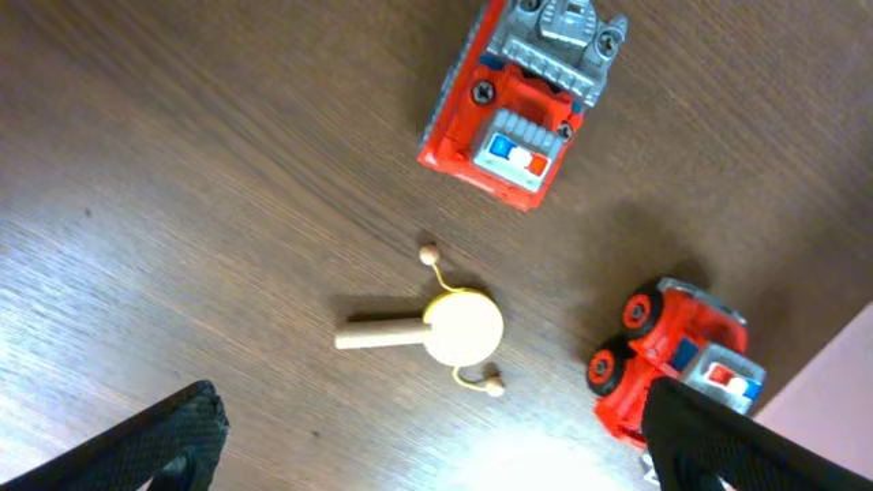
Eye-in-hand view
**Question:** lateral offset of the wooden handle seen at (x=398, y=332) from the gripper fingers (metres)? No need to be exact.
**Answer:** left 0.02

**Question:** How far should the end effector advance along its axis to be level with the wooden handle seen at (x=398, y=332) (metres)? No need to be exact.
**Answer:** 0.15

